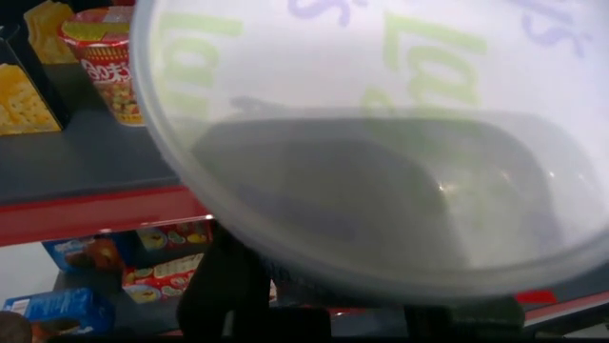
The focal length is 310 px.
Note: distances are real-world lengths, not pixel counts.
If I drew a straight line from the spot at (28, 144) to the spot at (172, 299), how long would it be? A rough figure will do. Tell me briefly.
The distance is about 40 cm.
Tell me the distance between the spot at (56, 265) and the spot at (15, 62). A rough figure will do. Tell me briefly.
The distance is about 47 cm.
Depth estimate for the spot at (15, 62), please. A rough figure will do. Tell me briefly.
I'd say 28 cm.
Guess how far the spot at (28, 144) is from the lens. A rough figure will do. Tell me briefly.
About 32 cm.
Tell me the distance from the viewpoint to the spot at (72, 164). A rough figure will do. Tell me briefly.
31 cm, roughly.
The spot at (171, 199) and the spot at (172, 299): which is further from the camera? Tell me briefly.
My answer is the spot at (172, 299).
What's the camera's distance to the spot at (56, 265)? A rough figure will do. Tell me briefly.
About 60 cm from the camera.
Distance of the spot at (115, 271) from the lens? A rough figure will do. Tell me briefly.
Approximately 62 cm.
